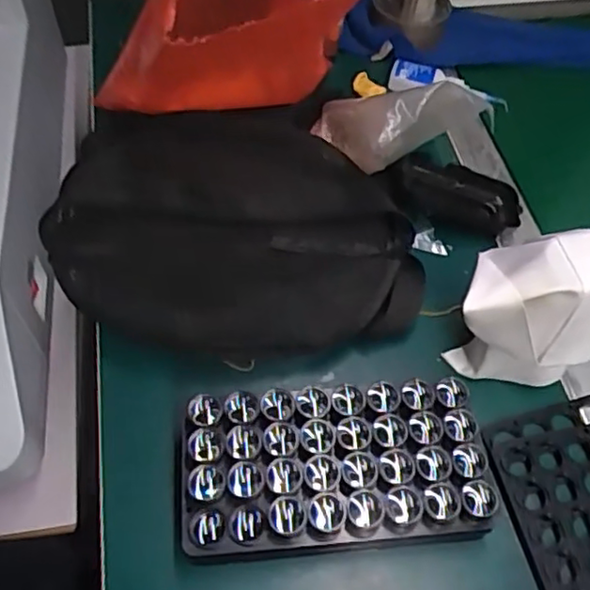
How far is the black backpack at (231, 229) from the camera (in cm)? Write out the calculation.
Endpoints: (40, 241), (414, 231)
Physical size ≈ 31.1 cm
Apparent size = √((414 − 40)² + (241 − 231)²) = 374 px
Focal length ≈ 630 px
Depth = focal length × physical size ÷ apparent size = 630 × 31.1 ÷ 374 = 52.4 cm
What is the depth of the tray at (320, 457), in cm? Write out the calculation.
Endpoints: (180, 477), (487, 453)
Physical size ≈ 20.2 cm
Apparent size = √((487 − 180)² + (477 − 453)²) = 308 px
Depth = focal length × physical size ÷ apparent size = 630 × 20.2 ÷ 308 = 41.3 cm
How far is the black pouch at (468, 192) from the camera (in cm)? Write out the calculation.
Endpoints: (402, 178), (520, 215)
Physical size ≈ 11.1 cm
Apparent size = √((520 − 402)² + (215 − 178)²) = 124 px
Depth = focal length × physical size ÷ apparent size = 630 × 11.1 ÷ 124 = 56.4 cm
